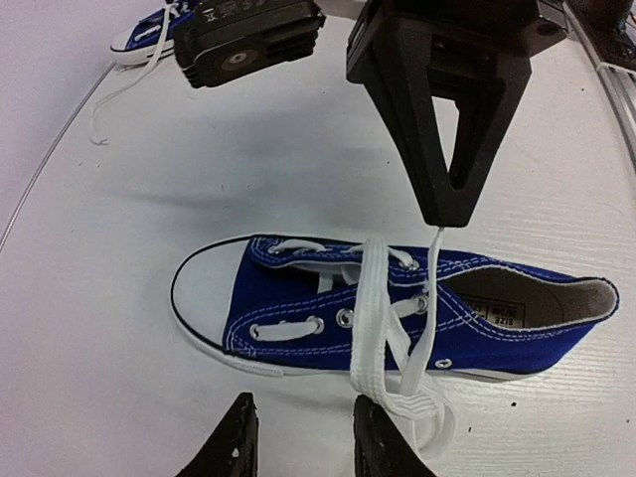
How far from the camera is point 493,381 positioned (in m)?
0.173

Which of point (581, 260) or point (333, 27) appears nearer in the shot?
point (581, 260)

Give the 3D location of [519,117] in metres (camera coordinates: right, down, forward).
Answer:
(0.191, -0.104, 0.255)

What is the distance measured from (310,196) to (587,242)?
220 millimetres

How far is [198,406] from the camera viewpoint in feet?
0.659

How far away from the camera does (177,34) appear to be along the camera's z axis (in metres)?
0.102

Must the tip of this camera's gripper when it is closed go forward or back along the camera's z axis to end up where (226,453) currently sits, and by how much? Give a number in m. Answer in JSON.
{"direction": "back", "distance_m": 0.033}

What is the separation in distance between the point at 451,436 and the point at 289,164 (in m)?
0.233

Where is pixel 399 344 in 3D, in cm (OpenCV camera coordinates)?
(3.9, 4.8, 13.7)

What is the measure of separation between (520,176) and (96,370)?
37.7 centimetres

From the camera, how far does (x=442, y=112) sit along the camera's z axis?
10.76 inches

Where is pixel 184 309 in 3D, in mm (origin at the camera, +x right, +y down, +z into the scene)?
(-76, 47, 192)

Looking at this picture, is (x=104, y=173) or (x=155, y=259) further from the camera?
(x=104, y=173)

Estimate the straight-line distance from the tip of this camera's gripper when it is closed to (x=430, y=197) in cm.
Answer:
8.4

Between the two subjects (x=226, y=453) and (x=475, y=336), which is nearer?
(x=226, y=453)

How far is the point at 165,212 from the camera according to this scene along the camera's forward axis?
0.282 meters

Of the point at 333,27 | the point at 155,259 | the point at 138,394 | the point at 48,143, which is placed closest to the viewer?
the point at 138,394

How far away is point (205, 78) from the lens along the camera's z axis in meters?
0.116

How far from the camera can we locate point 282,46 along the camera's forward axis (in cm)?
11.4

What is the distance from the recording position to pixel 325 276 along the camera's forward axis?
0.172 metres

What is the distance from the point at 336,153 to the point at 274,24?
0.571 ft

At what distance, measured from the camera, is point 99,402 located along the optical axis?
0.697ft

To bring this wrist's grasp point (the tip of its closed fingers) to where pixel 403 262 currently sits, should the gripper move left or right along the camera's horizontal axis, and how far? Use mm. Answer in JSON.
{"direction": "right", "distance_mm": 42}

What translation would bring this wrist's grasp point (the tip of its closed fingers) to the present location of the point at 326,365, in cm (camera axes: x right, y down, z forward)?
(0.9, 1.8, 7.5)

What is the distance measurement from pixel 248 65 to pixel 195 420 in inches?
8.45

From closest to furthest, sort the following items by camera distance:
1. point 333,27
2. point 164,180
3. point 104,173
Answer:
point 164,180 < point 104,173 < point 333,27

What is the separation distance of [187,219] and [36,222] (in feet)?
0.804
